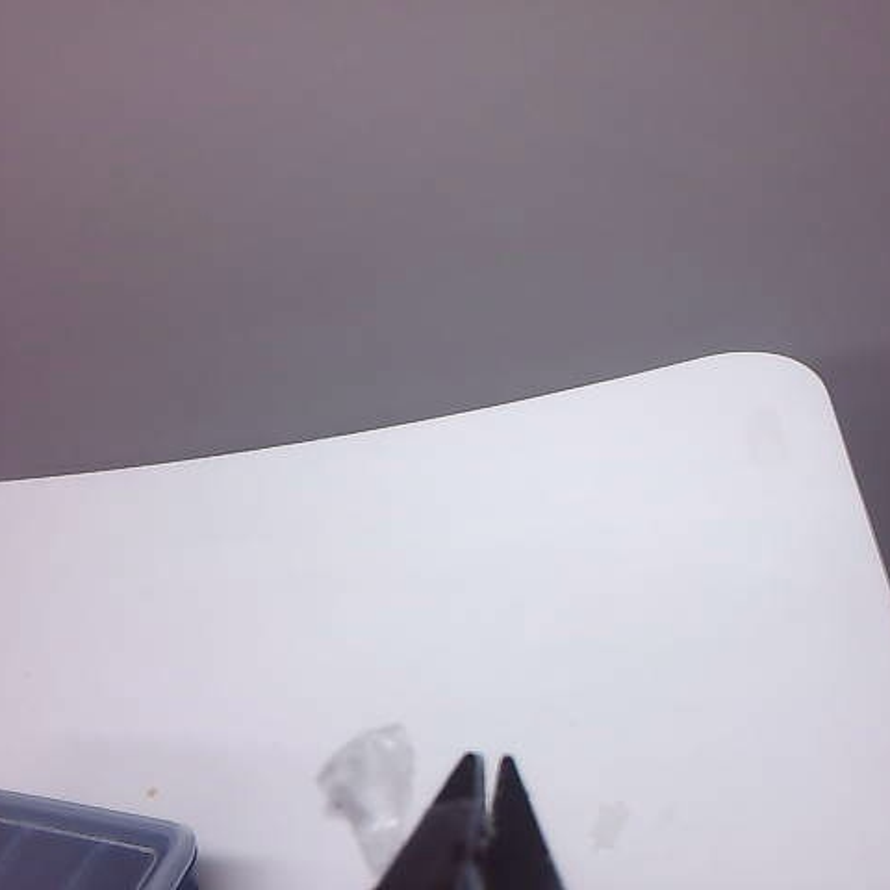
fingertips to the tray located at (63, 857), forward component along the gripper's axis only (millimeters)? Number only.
102

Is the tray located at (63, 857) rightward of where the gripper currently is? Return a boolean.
false

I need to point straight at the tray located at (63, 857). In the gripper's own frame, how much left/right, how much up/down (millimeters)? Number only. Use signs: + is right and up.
[-161, -184]

